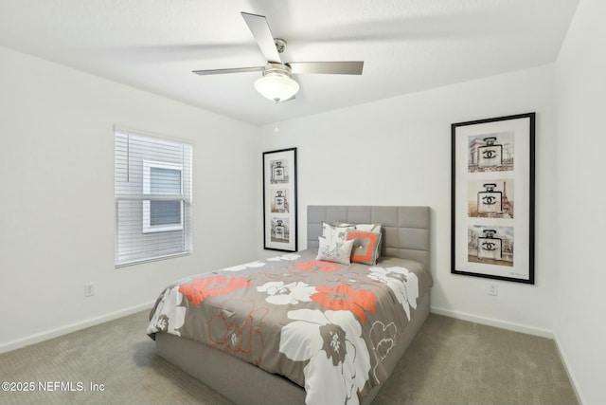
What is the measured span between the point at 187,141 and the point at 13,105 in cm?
159

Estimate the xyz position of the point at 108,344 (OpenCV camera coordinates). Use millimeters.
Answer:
(-1697, 1239, 2445)

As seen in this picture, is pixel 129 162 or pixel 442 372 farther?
pixel 129 162

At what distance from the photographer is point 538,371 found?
6.75ft

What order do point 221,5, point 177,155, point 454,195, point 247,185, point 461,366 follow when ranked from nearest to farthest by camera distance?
point 221,5
point 461,366
point 454,195
point 177,155
point 247,185

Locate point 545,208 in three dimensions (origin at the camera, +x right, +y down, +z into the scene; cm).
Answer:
(221, 5, 256)

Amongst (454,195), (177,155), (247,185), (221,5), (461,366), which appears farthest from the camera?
(247,185)

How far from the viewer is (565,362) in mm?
2100

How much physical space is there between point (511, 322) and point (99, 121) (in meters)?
4.58

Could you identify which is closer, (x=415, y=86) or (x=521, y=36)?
(x=521, y=36)

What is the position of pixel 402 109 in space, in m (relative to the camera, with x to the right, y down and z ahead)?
(1.18, -1.10, 3.31)

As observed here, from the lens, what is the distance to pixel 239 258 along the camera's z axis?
441 centimetres

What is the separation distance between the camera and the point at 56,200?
8.53 ft

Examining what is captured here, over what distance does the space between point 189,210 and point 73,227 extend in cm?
127

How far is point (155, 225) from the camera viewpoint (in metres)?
3.44

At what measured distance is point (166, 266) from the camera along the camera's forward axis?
11.5ft

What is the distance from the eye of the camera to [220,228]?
4137 mm

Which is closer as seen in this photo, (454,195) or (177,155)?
(454,195)

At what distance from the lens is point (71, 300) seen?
2.70 metres

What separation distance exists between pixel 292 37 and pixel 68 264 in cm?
289

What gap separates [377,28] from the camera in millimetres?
2027

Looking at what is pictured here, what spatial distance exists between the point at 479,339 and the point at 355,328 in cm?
168

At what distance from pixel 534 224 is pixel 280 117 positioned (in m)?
3.30
